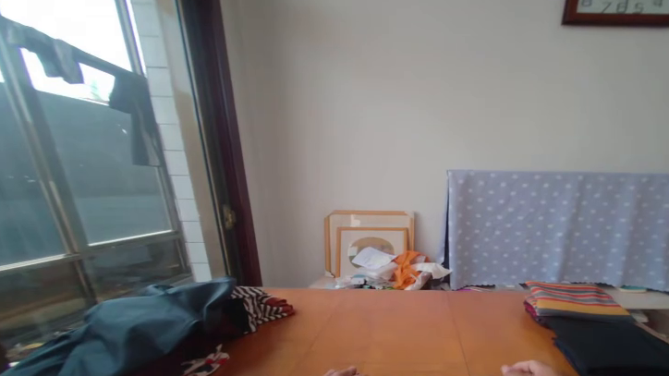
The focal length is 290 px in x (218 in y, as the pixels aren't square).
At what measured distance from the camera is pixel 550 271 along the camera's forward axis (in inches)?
46.09

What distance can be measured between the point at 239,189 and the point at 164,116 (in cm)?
46.7

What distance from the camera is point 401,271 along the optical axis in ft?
4.214

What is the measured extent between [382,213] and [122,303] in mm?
1193

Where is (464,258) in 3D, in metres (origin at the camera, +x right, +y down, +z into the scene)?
(0.604, 0.426, 1.251)

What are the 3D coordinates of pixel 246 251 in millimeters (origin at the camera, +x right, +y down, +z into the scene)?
(-432, 432, 1586)

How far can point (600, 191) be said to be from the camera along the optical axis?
3.759 feet

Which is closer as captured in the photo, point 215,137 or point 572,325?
point 572,325

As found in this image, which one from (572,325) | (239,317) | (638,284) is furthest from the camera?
(638,284)

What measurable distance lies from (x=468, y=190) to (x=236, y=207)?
1.062m

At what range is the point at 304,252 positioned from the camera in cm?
167.7

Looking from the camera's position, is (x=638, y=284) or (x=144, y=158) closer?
(x=638, y=284)

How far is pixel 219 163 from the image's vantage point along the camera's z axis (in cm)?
149.4

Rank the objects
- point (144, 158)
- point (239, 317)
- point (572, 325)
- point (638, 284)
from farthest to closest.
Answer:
point (144, 158), point (638, 284), point (239, 317), point (572, 325)

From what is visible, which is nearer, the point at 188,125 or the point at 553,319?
the point at 553,319

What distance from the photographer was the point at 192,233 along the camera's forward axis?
5.354ft

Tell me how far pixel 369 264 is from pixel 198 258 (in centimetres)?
83.3

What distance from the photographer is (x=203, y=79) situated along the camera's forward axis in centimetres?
143.7

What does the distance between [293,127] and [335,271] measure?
3.261 feet

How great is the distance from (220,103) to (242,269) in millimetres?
978

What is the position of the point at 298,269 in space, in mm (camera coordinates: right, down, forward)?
(-206, 606, 1669)

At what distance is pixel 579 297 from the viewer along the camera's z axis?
1.656ft

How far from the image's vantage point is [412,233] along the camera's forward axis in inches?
60.71
